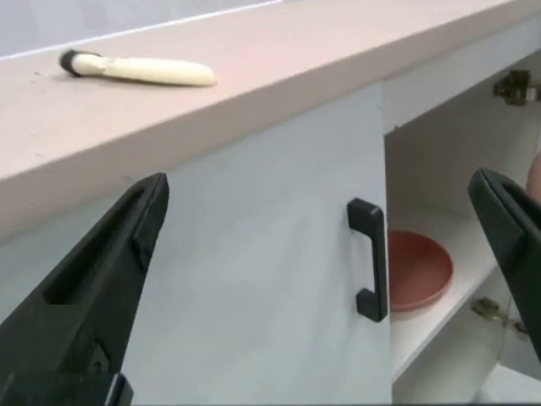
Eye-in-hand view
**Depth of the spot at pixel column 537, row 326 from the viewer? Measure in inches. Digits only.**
3.6

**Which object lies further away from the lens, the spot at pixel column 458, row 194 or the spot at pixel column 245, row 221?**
spot at pixel column 458, row 194

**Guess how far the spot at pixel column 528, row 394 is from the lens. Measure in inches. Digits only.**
31.5

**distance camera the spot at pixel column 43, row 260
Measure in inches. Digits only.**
5.1

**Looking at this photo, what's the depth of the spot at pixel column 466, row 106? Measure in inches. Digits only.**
23.7

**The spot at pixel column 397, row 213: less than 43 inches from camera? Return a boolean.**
true

